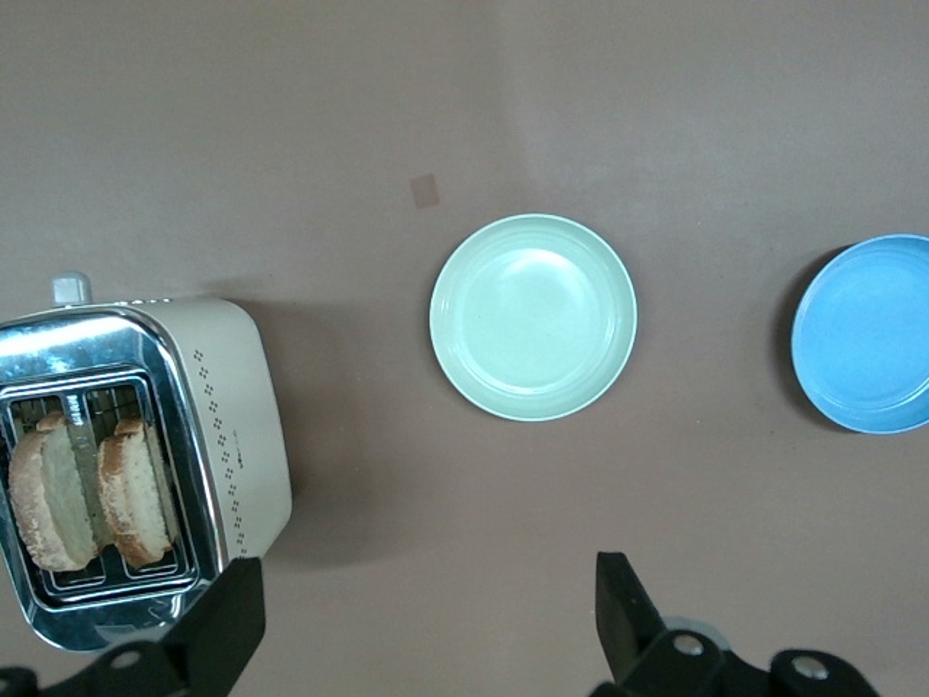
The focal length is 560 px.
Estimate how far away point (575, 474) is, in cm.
58.7
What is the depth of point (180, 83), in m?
0.527
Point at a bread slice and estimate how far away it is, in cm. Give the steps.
Position in the image: (47, 492)
Endpoints: (32, 433), (65, 570)
Apparent size = sqrt((65 - 32)^2 + (570 - 433)^2) = 141 px
Real size ≈ 9.1 cm
Depth = focal length * real size / apparent size = 560 * 9.1 / 141 = 36.1 cm
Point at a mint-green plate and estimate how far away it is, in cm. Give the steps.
Position in the image: (533, 296)
Endpoints: (430, 317), (636, 317)
Apparent size = 636 - 430 = 206 px
Real size ≈ 20.0 cm
Depth = focal length * real size / apparent size = 560 * 20.0 / 206 = 54.4 cm
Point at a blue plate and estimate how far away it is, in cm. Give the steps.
Position in the image: (860, 341)
Endpoints: (860, 244), (860, 430)
Apparent size = 430 - 244 = 186 px
Real size ≈ 18.7 cm
Depth = focal length * real size / apparent size = 560 * 18.7 / 186 = 56.3 cm
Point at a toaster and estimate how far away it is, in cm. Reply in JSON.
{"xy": [179, 363], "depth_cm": 38.9}
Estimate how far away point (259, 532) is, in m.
0.473
